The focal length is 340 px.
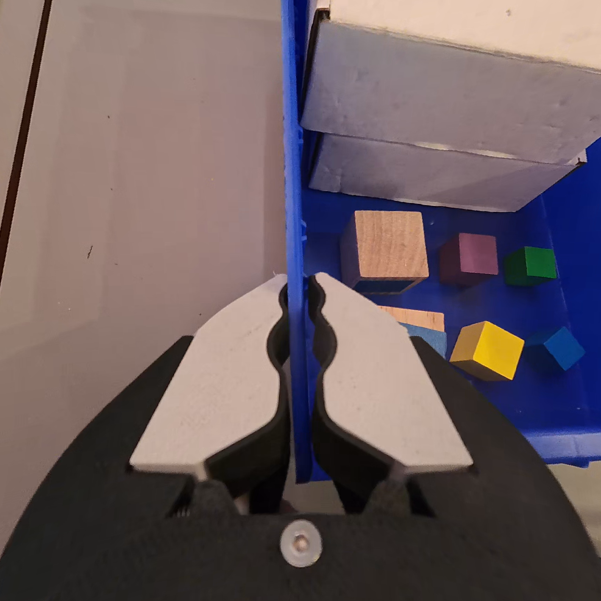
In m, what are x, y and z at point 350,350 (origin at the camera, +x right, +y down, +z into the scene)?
(0.013, 0.013, 0.089)

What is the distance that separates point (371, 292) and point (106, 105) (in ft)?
0.709

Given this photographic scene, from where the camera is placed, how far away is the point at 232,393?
0.252ft

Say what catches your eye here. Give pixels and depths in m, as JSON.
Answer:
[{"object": "yellow cube", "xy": [488, 348], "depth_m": 0.192}, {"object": "blue cube", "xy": [557, 346], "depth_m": 0.203}, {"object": "purple cube", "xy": [473, 256], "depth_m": 0.204}, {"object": "green cube", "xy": [532, 264], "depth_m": 0.215}, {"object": "large wooden cube", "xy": [390, 242], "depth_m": 0.183}, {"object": "table", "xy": [160, 119], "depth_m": 0.236}]

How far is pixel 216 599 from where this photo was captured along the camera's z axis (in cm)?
4.3

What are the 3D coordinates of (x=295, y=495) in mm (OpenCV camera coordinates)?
(-2, 108, 186)

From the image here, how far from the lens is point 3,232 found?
0.705 ft

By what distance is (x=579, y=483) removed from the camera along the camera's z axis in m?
0.206

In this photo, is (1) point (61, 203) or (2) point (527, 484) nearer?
(2) point (527, 484)

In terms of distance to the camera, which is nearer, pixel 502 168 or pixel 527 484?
pixel 527 484

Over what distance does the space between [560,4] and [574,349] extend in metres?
0.175

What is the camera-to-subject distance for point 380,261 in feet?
0.594

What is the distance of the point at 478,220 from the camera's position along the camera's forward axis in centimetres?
23.9

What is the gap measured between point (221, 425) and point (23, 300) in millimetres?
192

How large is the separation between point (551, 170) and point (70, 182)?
29.0 cm

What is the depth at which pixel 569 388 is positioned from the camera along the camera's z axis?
0.712 feet

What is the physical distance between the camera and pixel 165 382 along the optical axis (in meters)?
0.080
